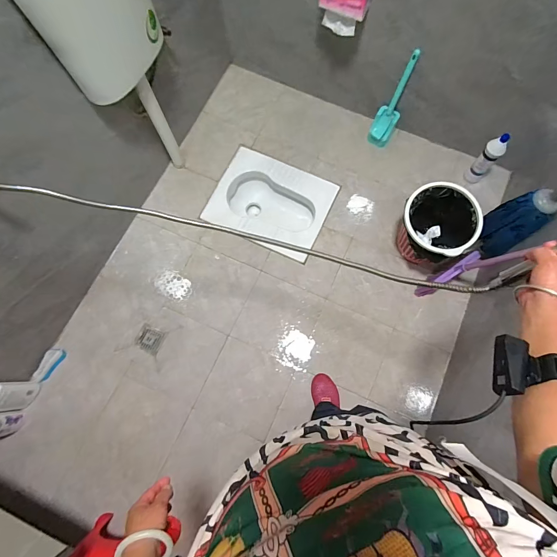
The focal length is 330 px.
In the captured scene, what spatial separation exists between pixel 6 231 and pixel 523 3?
5.731 ft

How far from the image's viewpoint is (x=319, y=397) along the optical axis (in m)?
1.28

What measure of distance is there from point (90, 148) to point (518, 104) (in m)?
1.58

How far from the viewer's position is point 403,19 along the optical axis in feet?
3.91

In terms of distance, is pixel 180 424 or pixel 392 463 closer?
pixel 392 463

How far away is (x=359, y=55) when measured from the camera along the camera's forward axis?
1.38 metres

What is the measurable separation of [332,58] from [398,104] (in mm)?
359

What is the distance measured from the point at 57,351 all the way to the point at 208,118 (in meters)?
1.24

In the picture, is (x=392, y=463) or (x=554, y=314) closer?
(x=392, y=463)

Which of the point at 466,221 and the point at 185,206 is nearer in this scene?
the point at 466,221

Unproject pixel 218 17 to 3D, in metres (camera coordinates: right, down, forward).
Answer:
(-0.258, -1.147, 1.498)

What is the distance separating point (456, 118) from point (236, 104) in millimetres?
1039

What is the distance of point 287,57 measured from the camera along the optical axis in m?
1.59

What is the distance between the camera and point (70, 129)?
111.5 centimetres

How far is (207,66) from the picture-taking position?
1.58 metres

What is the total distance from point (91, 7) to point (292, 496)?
1.18 m

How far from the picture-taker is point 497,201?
1364mm

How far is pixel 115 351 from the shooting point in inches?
56.51

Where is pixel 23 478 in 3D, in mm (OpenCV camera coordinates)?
(-938, 743, 1265)

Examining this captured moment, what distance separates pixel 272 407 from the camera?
4.238 ft

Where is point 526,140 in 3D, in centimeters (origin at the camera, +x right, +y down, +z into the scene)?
(99.3, -55.0, 126.7)

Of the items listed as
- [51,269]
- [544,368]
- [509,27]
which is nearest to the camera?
[544,368]

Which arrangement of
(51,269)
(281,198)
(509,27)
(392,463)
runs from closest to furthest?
1. (392,463)
2. (509,27)
3. (51,269)
4. (281,198)
